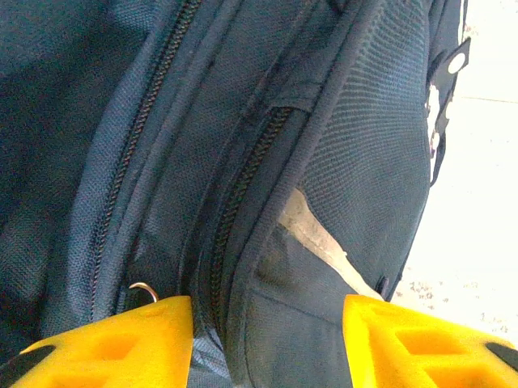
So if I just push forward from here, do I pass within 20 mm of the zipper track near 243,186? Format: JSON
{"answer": false}

